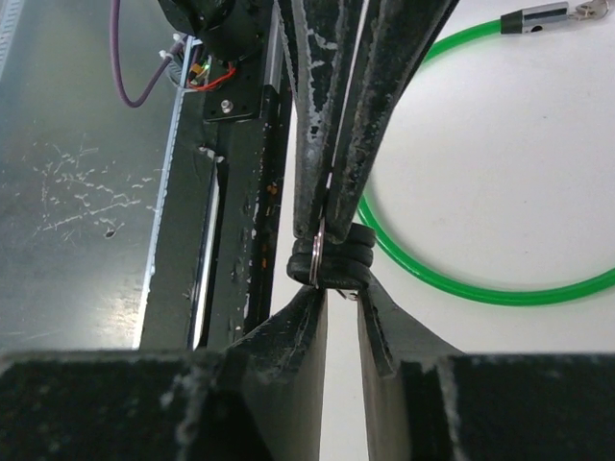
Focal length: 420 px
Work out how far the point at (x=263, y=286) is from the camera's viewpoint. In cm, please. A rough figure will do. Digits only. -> 42
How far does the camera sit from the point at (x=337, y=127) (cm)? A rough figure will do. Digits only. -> 8
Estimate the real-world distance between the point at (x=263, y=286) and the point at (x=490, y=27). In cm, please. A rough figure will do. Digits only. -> 34
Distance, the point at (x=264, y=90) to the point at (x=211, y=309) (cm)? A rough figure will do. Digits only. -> 25
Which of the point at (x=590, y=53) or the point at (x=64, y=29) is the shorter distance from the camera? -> point at (x=590, y=53)
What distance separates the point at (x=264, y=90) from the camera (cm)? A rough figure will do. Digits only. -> 48
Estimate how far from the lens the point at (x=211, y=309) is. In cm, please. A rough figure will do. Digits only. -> 42
